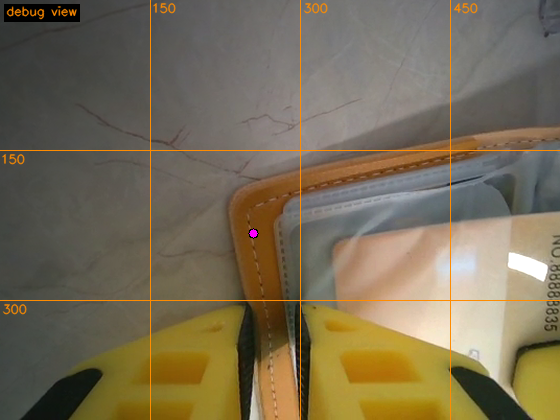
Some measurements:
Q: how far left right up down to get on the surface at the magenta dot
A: Shift it 0.4 cm to the left and 2.4 cm up.
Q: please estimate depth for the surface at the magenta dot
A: It's 8.3 cm away.
